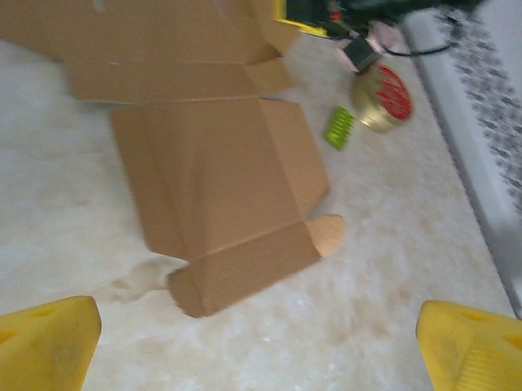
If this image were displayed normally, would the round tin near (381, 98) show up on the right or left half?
right
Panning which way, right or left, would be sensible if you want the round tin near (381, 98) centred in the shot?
right
